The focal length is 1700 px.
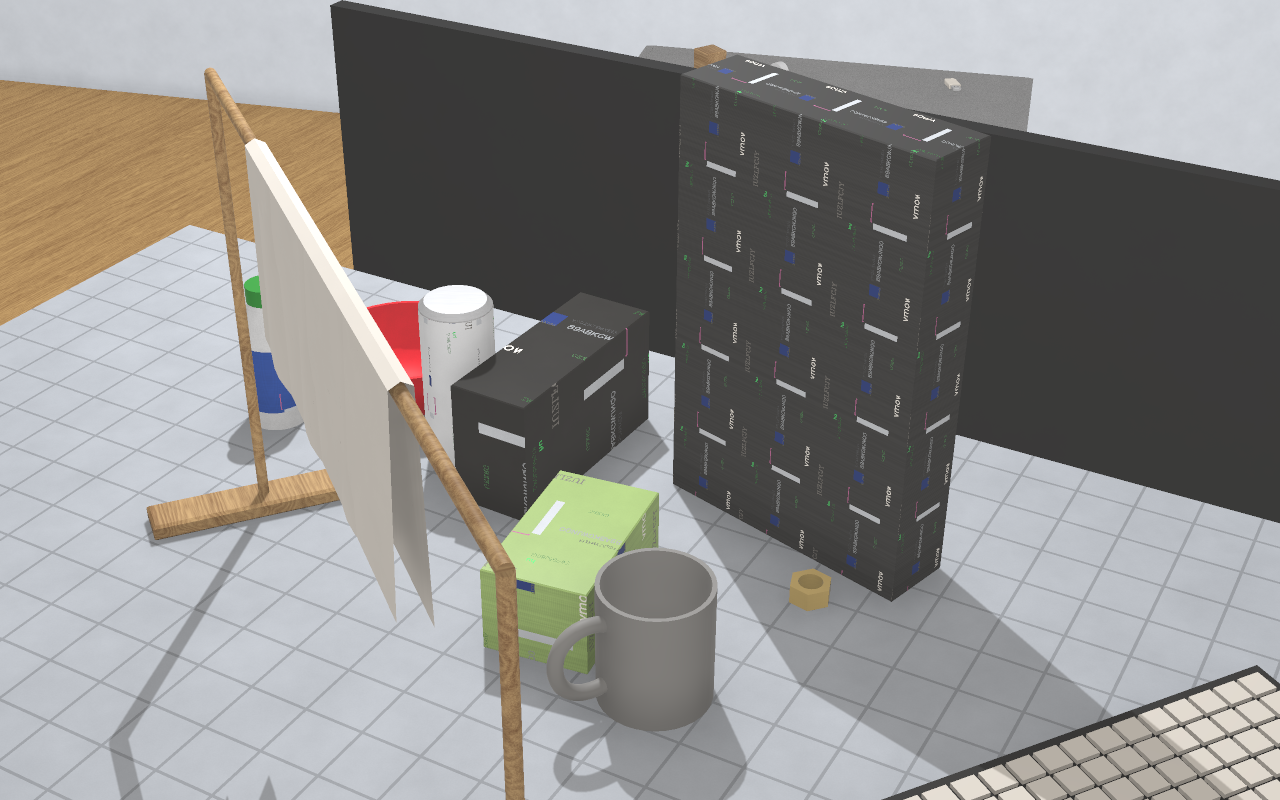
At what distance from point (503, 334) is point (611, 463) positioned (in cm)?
22.1

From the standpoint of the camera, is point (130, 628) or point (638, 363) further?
point (638, 363)

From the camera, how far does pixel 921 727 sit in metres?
1.014

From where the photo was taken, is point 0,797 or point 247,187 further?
point 247,187

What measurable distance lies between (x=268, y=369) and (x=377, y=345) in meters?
0.562

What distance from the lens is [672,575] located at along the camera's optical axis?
1.035 meters

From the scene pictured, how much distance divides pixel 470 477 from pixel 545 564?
0.567ft

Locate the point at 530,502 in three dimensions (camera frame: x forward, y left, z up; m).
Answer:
(1.189, 0.077, -0.072)

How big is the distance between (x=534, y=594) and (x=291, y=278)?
0.890 feet

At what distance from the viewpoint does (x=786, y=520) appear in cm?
116.3

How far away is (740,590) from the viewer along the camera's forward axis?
112.9 centimetres

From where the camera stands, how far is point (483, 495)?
120.4 cm

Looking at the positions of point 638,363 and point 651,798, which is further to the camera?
point 638,363

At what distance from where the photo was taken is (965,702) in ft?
3.391

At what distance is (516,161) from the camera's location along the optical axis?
1.712 meters

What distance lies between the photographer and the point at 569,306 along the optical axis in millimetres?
1274

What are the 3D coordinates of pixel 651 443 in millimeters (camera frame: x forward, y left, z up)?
(1286, -9, -33)

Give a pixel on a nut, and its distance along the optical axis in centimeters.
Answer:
[810,589], 110.8 centimeters
